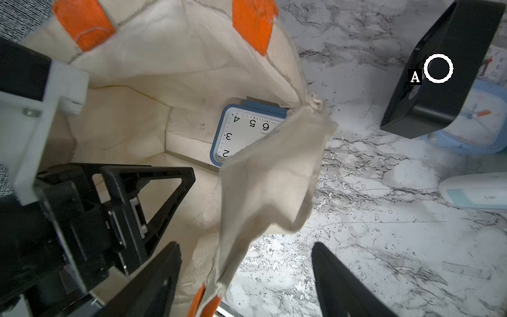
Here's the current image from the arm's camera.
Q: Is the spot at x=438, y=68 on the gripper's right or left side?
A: right
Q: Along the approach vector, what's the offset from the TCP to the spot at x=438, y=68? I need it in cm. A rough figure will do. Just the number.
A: 17
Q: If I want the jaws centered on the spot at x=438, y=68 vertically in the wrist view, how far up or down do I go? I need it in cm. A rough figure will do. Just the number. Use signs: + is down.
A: -8
